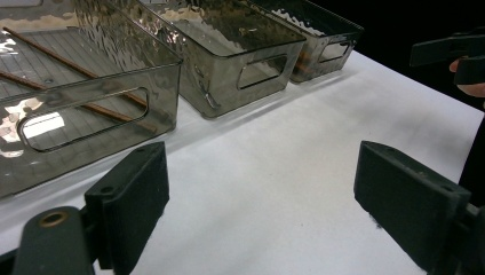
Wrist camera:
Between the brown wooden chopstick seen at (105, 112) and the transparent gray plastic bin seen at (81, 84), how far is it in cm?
About 8.9cm.
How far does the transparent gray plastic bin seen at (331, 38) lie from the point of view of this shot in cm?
About 36.0cm.
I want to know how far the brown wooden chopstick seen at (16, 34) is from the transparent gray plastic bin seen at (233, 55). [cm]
About 28.5cm.
